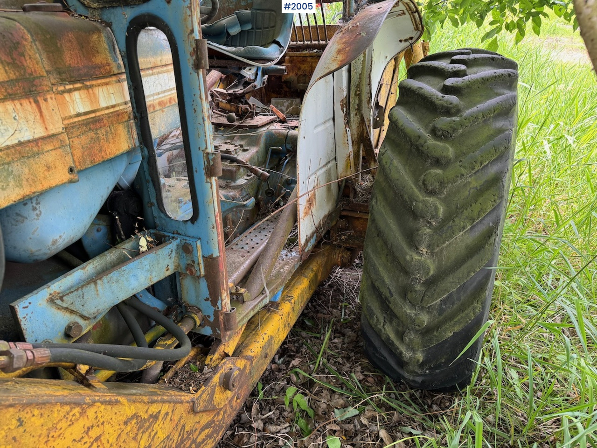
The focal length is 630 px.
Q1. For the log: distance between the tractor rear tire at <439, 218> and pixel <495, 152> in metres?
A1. About 0.36 meters

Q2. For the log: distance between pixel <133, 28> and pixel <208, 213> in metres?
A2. About 0.65 meters

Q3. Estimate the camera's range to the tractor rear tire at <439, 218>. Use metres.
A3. About 2.38 meters

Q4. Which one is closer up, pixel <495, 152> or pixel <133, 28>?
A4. Pixel <133, 28>

